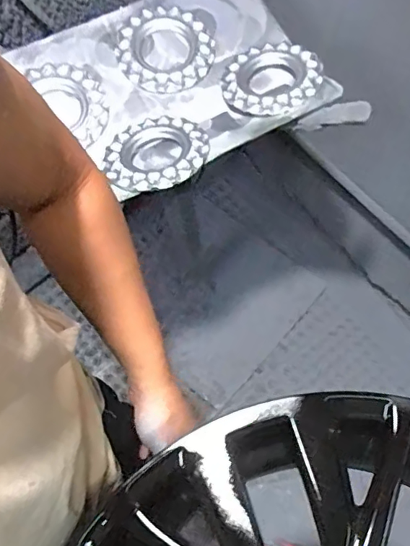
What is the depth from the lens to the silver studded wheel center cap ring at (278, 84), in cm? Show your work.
Opposite edges: (221, 80), (323, 80)
Actual size parallel to the image plane ~ 16.9 cm
Size in the image = 323 - 221 = 102 px
Focal length ~ 510 px
Distance from the camera = focal length * actual size / size in the image = 510 * 16.9 / 102 = 84.5 cm
